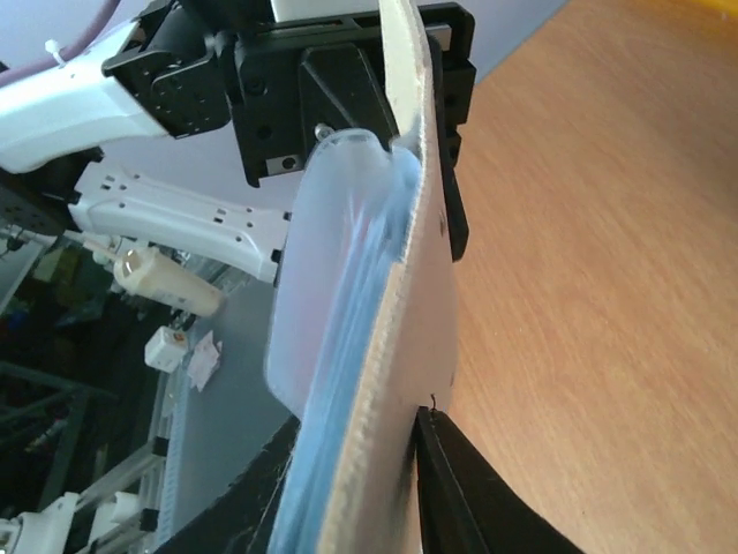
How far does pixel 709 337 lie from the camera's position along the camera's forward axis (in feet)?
0.991

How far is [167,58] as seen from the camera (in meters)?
0.240

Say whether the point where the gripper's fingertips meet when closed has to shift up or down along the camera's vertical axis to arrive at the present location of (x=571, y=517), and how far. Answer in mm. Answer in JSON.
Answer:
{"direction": "down", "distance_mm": 134}

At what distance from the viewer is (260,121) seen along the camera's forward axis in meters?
0.170

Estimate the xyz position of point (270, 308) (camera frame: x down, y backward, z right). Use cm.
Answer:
(5.5, -72.0, -15.1)

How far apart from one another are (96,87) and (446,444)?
0.972ft

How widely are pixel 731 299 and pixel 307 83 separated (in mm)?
318

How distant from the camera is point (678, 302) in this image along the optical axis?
325mm

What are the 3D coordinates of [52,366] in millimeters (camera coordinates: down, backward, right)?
(849, -4116, -2874)

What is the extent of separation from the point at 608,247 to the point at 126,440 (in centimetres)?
341.0

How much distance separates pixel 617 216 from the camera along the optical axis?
1.276 ft

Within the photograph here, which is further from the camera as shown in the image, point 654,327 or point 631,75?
point 631,75

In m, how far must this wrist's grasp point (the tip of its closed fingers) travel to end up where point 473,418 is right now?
0.329

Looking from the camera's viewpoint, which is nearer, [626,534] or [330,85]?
[330,85]

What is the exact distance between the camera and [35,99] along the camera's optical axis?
0.297m

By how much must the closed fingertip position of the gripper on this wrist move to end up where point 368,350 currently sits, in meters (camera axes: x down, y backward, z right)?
(-0.022, 0.024, 0.000)

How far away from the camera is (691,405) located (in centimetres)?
29.2

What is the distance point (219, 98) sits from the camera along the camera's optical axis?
250 millimetres

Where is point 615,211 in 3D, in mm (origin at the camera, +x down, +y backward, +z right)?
(-54, -392, 217)

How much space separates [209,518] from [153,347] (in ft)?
2.862

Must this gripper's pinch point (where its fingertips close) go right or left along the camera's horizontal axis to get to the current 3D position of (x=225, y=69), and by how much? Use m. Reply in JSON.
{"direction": "left", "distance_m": 0.050}

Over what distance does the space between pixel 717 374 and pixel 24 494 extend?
3893 millimetres

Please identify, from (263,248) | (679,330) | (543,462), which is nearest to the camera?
(679,330)

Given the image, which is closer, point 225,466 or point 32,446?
point 225,466

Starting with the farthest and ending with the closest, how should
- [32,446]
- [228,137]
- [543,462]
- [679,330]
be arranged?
[32,446] > [228,137] > [543,462] > [679,330]

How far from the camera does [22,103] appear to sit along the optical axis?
303 millimetres
